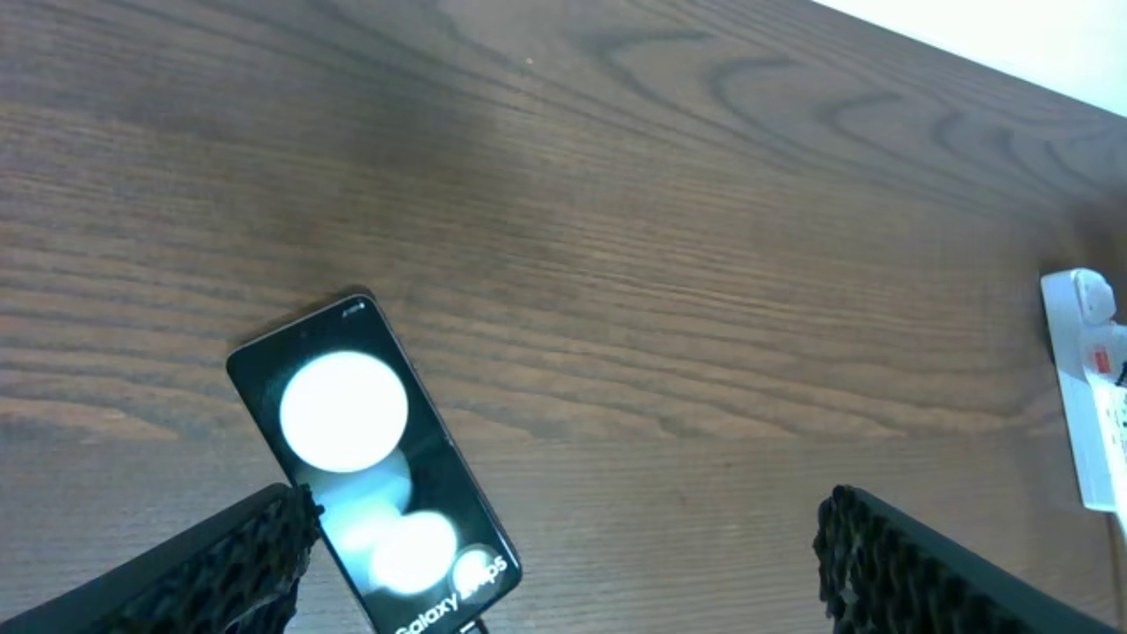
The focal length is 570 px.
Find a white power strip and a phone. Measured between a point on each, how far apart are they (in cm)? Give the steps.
White power strip: at (1078, 296), depth ≈ 48.7 cm
Phone: at (349, 423), depth ≈ 26.4 cm
Offset in the image plane ≈ 54.4 cm
Depth offset = 48.7 − 26.4 = 22.3 cm
Straight-line distance = √(offset in the image plane² + depth offset²) = √(54.4² + 22.3²) = 58.8 cm
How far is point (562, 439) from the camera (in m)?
0.311
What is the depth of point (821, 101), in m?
0.448
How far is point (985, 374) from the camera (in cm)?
46.2
